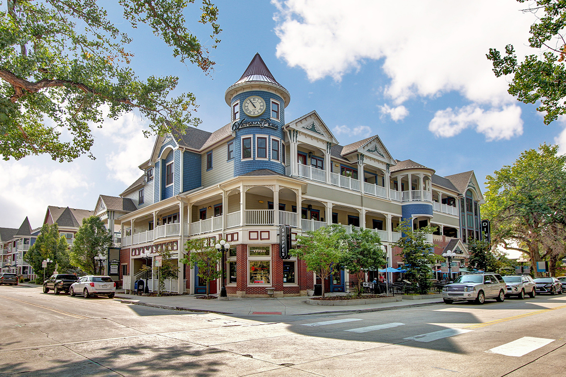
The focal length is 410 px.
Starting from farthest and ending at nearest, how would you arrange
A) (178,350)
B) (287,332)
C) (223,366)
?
(287,332)
(178,350)
(223,366)

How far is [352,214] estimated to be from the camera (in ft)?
113

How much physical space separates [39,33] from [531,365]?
16.3m

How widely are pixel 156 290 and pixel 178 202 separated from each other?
285 inches

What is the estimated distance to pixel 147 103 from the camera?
1470cm

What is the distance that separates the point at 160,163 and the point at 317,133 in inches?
537

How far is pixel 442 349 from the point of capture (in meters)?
8.53

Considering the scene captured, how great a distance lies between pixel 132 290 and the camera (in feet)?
109

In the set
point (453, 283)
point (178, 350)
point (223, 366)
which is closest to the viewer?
point (223, 366)

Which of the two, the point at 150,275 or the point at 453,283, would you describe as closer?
the point at 453,283

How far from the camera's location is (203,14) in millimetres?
12508

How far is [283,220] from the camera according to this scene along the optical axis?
83.3 ft

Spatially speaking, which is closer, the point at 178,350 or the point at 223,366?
the point at 223,366

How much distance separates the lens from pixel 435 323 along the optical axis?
12703 mm

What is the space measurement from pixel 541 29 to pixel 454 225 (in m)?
34.0

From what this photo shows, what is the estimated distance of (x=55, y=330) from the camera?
1198 centimetres

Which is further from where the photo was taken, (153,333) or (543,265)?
(543,265)

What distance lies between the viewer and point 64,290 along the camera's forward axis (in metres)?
32.4

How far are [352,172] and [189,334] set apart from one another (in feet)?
82.6

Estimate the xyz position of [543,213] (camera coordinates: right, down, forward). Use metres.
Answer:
(22.66, 2.16, 35.72)

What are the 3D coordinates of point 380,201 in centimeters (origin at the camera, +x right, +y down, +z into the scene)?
(828, 114, 3469)

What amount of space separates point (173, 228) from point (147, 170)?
9.65 metres

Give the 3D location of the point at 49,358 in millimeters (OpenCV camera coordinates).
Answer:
(-4560, 3327, 8000)
